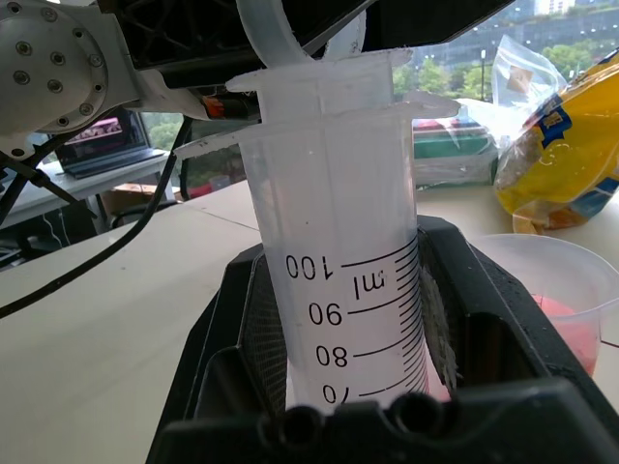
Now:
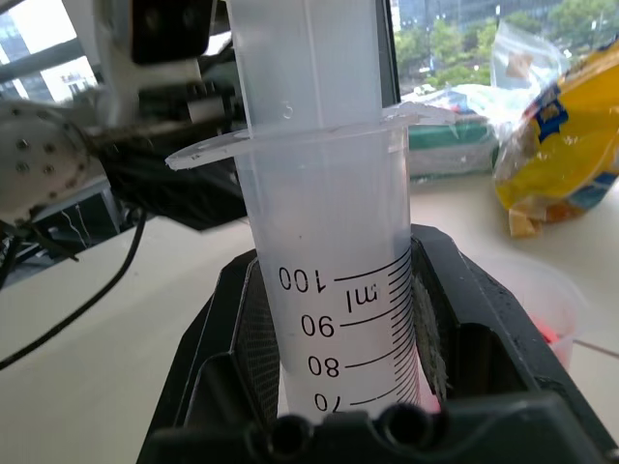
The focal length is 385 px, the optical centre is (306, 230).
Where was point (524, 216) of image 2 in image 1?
[528, 219]
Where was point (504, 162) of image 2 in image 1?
[506, 168]
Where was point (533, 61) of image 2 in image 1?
[533, 76]
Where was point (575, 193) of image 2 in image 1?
[579, 199]
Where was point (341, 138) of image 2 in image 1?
moved
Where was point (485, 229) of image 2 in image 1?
[488, 233]
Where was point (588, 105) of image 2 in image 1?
[591, 111]
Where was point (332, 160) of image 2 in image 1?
moved
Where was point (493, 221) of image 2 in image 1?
[495, 227]
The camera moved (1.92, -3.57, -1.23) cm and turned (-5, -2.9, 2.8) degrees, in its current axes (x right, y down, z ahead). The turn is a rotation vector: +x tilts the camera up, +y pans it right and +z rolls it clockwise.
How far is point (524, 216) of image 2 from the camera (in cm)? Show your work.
Same point in image 1: (528, 219)
Lens distortion: small
With the camera's turn undone = (528, 219) rotated by (5, 2.9, -2.8) degrees = (555, 173)
Disparity in y = 173 - 216 = -43 px
Pixels from centre = 173 - 230 = -57 px
Depth = (focal length * move down - pixels from centre * move ahead) / disparity = (385 * (-3.57) - (-57) * (-1.23)) / (-43) = (-1374.45 - 70.11) / (-43) = -1444.56 / (-43) = 33.6 cm
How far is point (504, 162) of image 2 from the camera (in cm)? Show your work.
Same point in image 1: (506, 168)
Lens distortion: small
With the camera's turn undone = (506, 168) rotated by (5, 2.9, -2.8) degrees = (531, 120)
Disparity in y = 120 - 162 = -42 px
Pixels from centre = 120 - 230 = -110 px
Depth = (focal length * move down - pixels from centre * move ahead) / disparity = (385 * (-3.57) - (-110) * (-1.23)) / (-42) = (-1374.45 - 135.3) / (-42) = -1509.75 / (-42) = 35.9 cm
